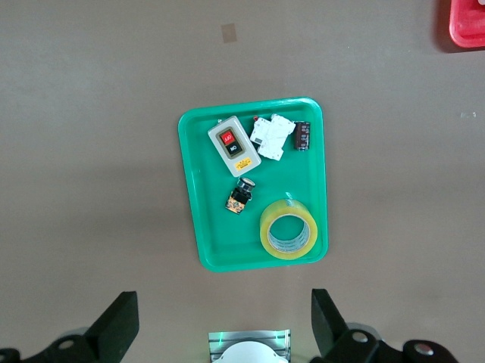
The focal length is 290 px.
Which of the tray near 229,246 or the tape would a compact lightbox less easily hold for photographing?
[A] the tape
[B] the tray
[B] the tray
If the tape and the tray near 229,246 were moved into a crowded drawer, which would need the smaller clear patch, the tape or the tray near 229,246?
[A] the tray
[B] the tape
[B] the tape
